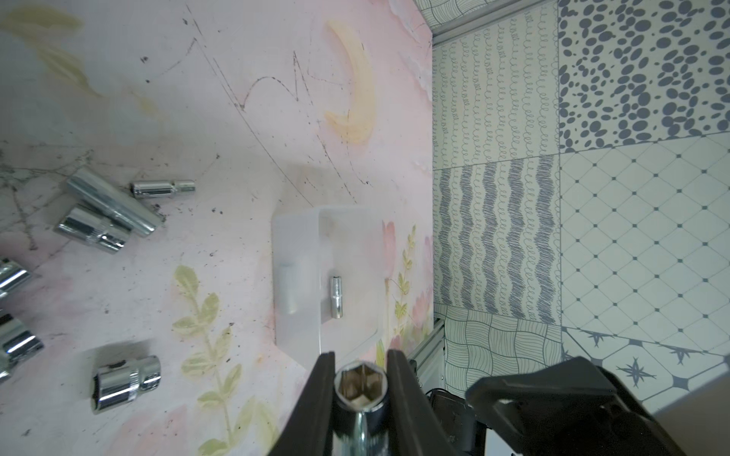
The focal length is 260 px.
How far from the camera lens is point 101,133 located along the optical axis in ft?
0.527

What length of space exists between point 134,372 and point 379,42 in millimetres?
500

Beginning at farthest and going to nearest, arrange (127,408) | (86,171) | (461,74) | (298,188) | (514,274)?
(461,74)
(514,274)
(298,188)
(127,408)
(86,171)

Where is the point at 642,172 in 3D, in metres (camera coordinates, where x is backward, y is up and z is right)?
(-0.487, 0.089, 0.542)

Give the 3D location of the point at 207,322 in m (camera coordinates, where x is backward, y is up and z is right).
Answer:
(-0.211, -0.078, -0.126)

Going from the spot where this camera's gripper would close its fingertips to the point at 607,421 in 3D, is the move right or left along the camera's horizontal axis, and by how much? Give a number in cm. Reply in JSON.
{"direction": "right", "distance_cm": 13.1}

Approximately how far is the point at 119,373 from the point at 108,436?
0.158 feet

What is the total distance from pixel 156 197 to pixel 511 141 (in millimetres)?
693

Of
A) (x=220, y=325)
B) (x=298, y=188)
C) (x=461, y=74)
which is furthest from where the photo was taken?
(x=461, y=74)

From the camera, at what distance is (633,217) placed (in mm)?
496

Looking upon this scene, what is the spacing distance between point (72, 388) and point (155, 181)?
0.125 metres

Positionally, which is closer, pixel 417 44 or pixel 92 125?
pixel 92 125

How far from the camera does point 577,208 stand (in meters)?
0.546

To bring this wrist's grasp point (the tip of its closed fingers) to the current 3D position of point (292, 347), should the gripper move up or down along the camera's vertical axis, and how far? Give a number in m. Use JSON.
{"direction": "down", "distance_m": 0.062}

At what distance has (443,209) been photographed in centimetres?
71.9

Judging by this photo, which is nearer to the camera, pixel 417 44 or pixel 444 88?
pixel 417 44

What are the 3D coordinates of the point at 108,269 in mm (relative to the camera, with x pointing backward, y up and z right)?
(-163, -28, -161)

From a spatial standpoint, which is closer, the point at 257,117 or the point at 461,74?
the point at 257,117

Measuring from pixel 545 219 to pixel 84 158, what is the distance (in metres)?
0.727

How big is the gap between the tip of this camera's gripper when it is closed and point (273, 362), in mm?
210

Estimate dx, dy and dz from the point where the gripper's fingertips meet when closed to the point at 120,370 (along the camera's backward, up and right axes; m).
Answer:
(-0.058, -0.033, -0.144)

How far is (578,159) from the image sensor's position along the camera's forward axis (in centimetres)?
54.3

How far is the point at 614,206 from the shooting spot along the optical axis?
51.1 cm

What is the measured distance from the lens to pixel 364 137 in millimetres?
400

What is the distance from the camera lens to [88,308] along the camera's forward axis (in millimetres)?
156

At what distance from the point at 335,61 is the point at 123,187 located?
0.917ft

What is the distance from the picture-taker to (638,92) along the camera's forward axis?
0.490m
